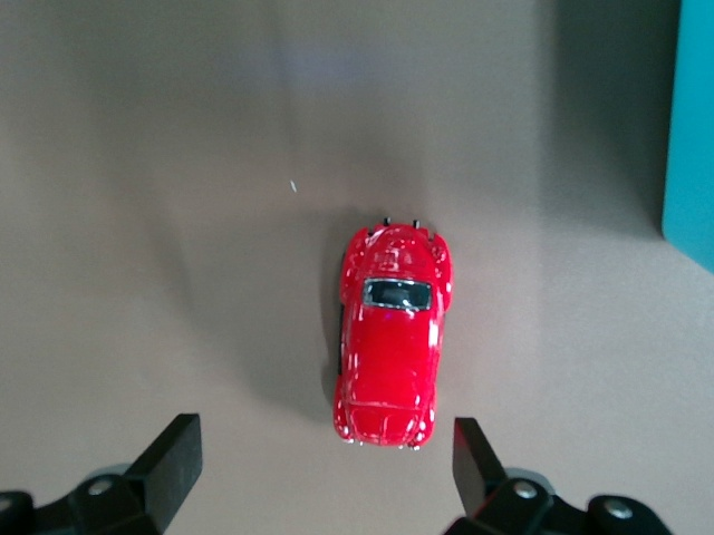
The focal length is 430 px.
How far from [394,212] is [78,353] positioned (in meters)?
0.177

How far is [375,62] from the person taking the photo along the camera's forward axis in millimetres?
163

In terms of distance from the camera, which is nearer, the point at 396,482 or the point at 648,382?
the point at 648,382

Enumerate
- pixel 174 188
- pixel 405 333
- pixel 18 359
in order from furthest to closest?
1. pixel 18 359
2. pixel 174 188
3. pixel 405 333

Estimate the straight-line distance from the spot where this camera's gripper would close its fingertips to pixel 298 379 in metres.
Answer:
0.055

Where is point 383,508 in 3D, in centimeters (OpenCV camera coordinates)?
(1.3, 13.4, 24.0)

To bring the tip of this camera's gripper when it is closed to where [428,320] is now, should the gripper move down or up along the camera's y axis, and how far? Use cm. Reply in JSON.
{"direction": "up", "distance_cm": 4.0}

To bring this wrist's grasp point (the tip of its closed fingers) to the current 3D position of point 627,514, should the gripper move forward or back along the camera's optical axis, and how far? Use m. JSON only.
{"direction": "back", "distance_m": 0.072}

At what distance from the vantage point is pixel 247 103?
6.75 inches

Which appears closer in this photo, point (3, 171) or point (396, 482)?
point (3, 171)

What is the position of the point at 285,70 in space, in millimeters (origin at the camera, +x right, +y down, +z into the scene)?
(-29, -77, 166)

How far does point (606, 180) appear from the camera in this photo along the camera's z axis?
17.0cm

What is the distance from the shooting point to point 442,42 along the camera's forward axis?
0.521 ft

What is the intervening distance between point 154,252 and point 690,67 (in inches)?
8.67

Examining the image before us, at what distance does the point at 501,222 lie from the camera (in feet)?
0.590

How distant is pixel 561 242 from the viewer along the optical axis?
180 millimetres

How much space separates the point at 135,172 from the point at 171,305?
0.063 m

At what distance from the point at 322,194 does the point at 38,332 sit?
0.541 ft

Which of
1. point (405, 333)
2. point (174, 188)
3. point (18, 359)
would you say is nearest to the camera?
point (405, 333)

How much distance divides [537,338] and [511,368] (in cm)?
1.9

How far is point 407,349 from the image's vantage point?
0.167m

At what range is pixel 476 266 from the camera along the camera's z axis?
187 millimetres

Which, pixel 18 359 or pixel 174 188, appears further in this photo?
pixel 18 359

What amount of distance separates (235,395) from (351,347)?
0.086m

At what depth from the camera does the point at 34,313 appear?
0.214 meters

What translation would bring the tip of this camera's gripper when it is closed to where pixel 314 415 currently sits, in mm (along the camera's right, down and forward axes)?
(-13, 15, 57)

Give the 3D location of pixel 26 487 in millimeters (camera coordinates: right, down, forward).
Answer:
(-199, 130, 255)
